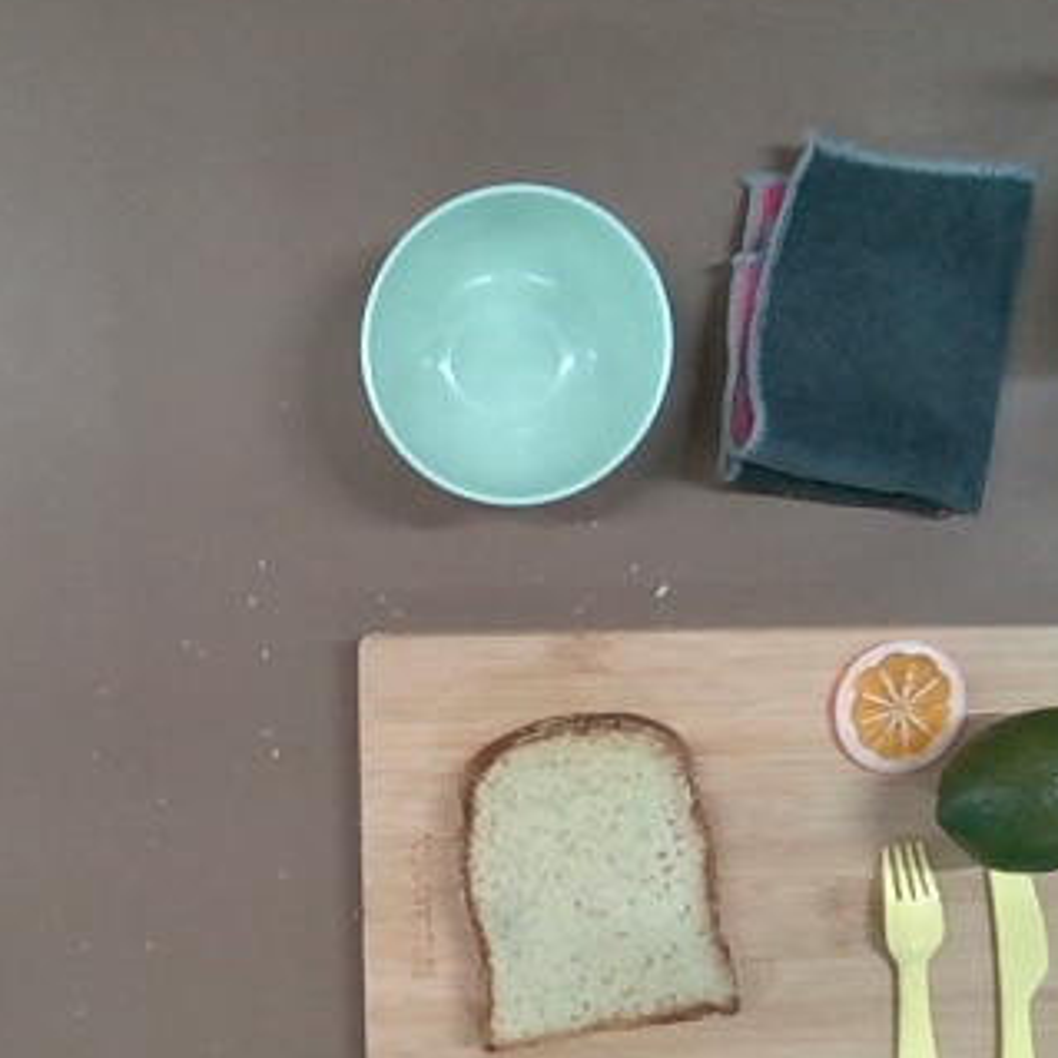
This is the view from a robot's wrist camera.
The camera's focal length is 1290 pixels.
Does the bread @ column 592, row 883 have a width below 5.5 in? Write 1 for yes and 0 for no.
1

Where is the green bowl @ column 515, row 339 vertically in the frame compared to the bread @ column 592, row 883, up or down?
Up.

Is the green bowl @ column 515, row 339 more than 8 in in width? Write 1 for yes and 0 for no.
0

